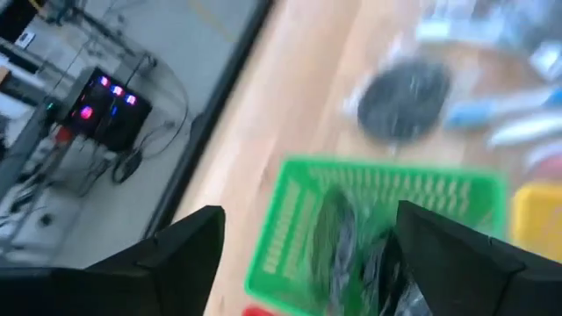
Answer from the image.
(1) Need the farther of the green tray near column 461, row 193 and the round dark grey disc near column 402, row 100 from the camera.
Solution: The round dark grey disc
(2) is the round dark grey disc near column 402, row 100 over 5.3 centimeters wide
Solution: Yes
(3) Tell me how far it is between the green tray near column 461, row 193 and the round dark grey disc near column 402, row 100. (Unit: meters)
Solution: 0.110 meters
